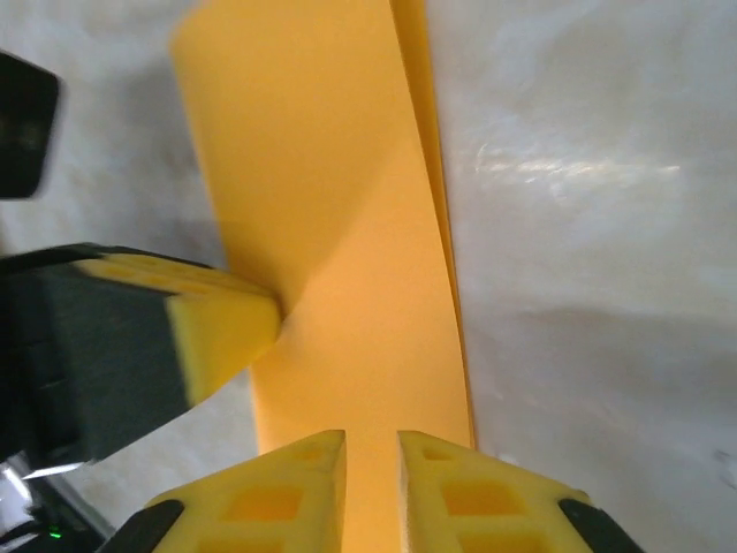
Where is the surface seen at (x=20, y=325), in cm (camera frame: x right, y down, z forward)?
(-9.9, 1.3, 12.8)

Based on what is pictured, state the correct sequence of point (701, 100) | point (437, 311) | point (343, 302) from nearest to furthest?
1. point (701, 100)
2. point (437, 311)
3. point (343, 302)

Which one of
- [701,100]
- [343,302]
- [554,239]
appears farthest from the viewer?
[343,302]

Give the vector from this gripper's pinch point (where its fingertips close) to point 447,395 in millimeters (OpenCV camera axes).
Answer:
(23, -2, 40)

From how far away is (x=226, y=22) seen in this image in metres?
0.153

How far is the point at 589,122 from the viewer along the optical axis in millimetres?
96

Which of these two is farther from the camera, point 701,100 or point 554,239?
point 554,239

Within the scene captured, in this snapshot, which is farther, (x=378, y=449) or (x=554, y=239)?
(x=378, y=449)

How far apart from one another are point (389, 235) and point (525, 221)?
0.040 m

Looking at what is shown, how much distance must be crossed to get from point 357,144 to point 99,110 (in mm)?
157

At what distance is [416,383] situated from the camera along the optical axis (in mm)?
139

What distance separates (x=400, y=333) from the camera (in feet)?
0.455

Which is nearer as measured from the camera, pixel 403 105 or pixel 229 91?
pixel 403 105

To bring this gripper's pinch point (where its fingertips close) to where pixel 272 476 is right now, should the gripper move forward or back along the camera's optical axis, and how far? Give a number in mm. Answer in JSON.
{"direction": "back", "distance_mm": 22}

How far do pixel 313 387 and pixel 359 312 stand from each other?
40mm

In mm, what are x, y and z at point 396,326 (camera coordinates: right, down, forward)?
(9, 14, 139)

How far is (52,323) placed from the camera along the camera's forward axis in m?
0.129

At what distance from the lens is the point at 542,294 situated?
11.0 centimetres

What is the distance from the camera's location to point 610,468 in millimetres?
110

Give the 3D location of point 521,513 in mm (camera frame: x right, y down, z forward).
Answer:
(21, 32, 61)

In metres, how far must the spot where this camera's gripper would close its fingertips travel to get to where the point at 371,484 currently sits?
0.078

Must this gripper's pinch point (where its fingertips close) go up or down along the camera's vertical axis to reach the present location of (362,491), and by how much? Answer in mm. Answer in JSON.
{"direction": "down", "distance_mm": 42}

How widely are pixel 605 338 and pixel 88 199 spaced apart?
0.848ft

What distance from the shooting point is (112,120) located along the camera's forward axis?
21.1 centimetres

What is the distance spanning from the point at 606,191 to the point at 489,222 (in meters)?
0.027

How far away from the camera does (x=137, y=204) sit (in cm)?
21.4

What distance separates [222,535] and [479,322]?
0.275 ft
